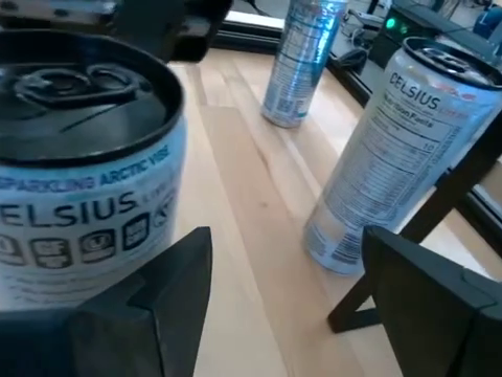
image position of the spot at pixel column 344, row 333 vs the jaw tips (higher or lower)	lower
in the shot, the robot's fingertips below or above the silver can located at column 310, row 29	below
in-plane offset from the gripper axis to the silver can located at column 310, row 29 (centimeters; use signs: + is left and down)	-4.8, -8.4
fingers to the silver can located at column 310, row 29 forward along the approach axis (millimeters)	262
